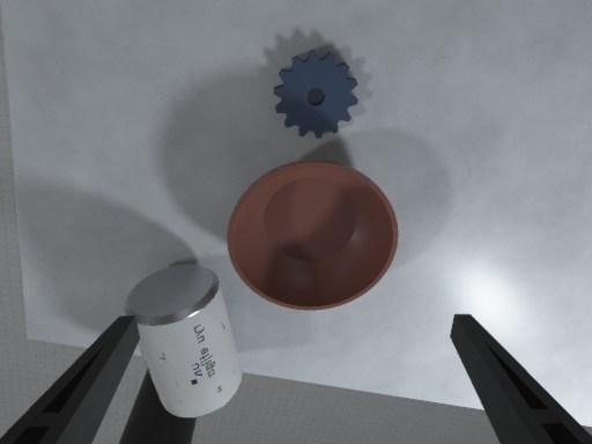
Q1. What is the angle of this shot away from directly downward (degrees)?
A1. 28°

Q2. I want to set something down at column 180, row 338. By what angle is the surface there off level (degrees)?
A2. 17°

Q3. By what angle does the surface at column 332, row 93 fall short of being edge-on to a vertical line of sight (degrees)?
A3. 90°

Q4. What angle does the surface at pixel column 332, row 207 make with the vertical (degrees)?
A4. 90°

